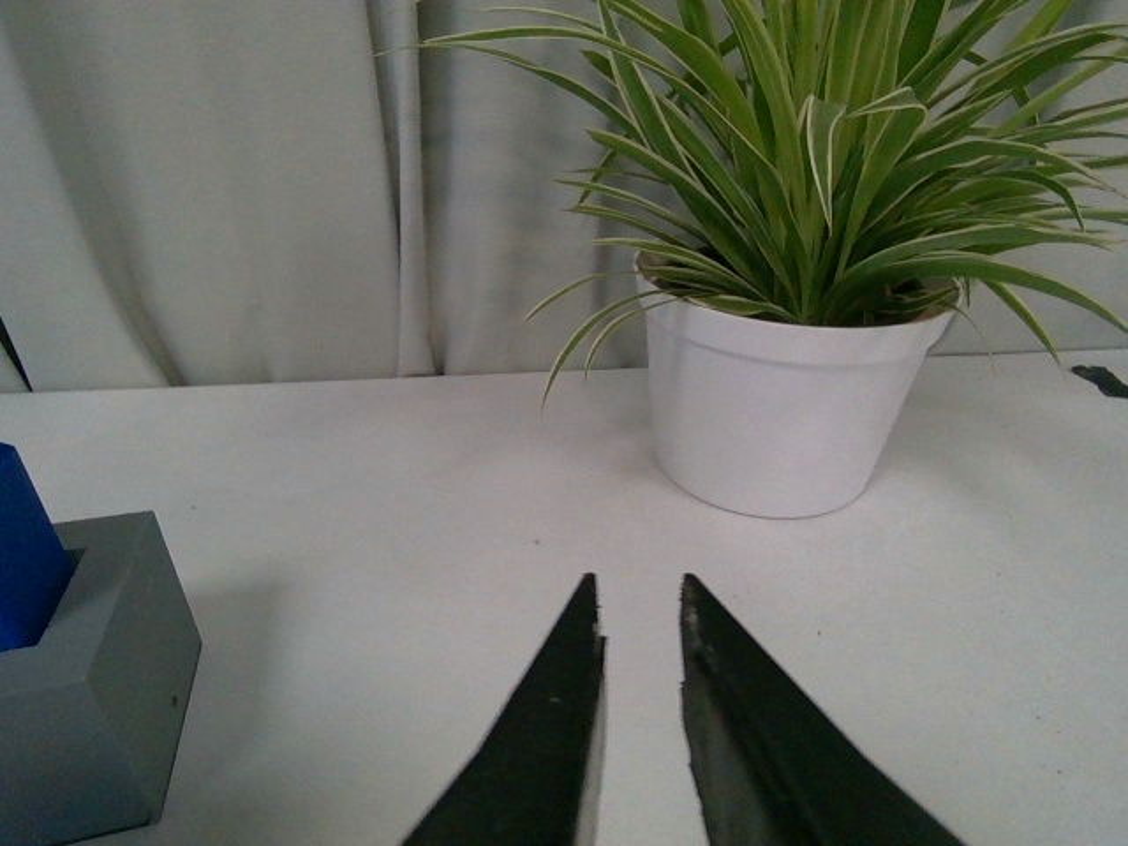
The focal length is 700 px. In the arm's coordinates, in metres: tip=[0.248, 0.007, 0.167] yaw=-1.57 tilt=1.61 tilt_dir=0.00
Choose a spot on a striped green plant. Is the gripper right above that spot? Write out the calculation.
Striped green plant: at (776, 194)
Going straight down, the gripper lands: below the picture
Gap right in the picture ~ 0.097 m
Gap up in the picture ~ 0.286 m
Picture right, in the arm's axes = (cos(yaw), sin(yaw)) = (cos(-1.57), sin(-1.57)) = (0.001, -1.000)
Picture up, in the arm's axes = (-sin(yaw), cos(yaw)) = (1.000, 0.001)
Move = gap right * picture right + gap up * picture up = 0.097 * (0.001, -1.000) + 0.286 * (1.000, 0.001) = (0.286, -0.097) m
Target = tip + move = (0.248, 0.007) + (0.286, -0.097) = (0.534, -0.090) m
Length of the move = sqrt(0.286**2 + (-0.097)**2) = 0.302 m
Lined up (within 0.02 m)? 0.302 >= 0.02, so no
